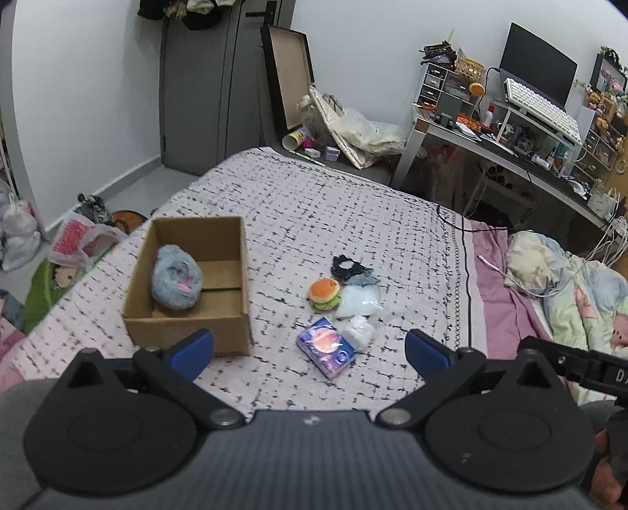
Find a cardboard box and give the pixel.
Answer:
(188, 314)

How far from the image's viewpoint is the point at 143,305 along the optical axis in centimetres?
36.1

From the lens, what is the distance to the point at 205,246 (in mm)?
480

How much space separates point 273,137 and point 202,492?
107.0 cm

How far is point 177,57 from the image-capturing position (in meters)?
1.21

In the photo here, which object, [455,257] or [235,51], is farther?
[235,51]

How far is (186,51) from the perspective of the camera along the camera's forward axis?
1177mm

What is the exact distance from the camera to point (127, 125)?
49.55 inches

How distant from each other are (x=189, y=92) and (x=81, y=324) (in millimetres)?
1474

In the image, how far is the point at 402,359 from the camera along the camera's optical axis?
0.41m

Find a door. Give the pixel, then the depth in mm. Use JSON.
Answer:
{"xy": [208, 86], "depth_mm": 1290}

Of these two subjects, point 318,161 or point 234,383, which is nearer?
point 234,383

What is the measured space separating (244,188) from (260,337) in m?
0.41

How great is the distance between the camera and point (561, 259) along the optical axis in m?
0.56

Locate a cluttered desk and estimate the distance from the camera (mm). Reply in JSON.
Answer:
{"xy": [510, 141], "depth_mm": 856}

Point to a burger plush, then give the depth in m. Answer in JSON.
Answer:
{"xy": [324, 294], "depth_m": 0.444}

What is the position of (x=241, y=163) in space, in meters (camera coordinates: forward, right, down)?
(0.796, -0.197, -0.284)

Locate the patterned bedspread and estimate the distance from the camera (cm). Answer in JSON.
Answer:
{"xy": [322, 204], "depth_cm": 69.8}

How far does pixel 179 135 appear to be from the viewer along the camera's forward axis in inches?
60.53

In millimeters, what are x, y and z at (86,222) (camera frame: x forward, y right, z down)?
(996, -983, -171)

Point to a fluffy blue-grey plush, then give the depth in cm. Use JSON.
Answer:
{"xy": [177, 283], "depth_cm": 39.8}

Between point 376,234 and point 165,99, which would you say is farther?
point 165,99

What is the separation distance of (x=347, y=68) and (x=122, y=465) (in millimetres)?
1358
